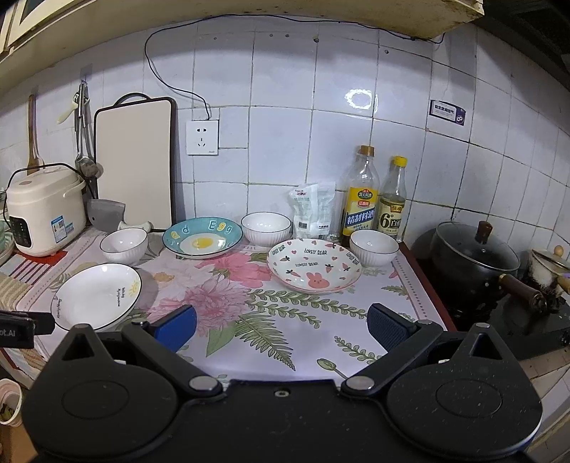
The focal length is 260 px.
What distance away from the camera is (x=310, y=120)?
596 millimetres

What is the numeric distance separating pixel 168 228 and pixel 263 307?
0.387 meters

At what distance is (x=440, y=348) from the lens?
7.5 centimetres

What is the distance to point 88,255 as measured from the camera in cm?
56.0

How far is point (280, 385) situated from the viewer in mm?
59

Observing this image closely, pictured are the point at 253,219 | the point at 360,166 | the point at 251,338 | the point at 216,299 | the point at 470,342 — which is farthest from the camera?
the point at 253,219

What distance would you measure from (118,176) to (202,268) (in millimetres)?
393

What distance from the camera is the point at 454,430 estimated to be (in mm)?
35

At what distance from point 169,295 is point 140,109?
495mm

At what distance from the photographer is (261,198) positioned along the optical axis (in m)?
0.703

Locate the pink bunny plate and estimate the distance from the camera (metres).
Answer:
[314,265], 0.589 metres

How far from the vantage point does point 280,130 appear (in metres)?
0.612

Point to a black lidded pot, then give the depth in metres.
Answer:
(473, 256), 0.472 metres

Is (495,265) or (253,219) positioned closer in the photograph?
(495,265)

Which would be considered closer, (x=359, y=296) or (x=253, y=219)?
(x=359, y=296)

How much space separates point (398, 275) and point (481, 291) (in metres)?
0.206

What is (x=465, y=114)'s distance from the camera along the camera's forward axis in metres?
0.535

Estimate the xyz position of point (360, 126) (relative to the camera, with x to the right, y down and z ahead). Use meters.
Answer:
(0.198, -0.300, 0.593)

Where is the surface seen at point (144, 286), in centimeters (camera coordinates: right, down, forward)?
(-27.9, 8.0, 48.9)
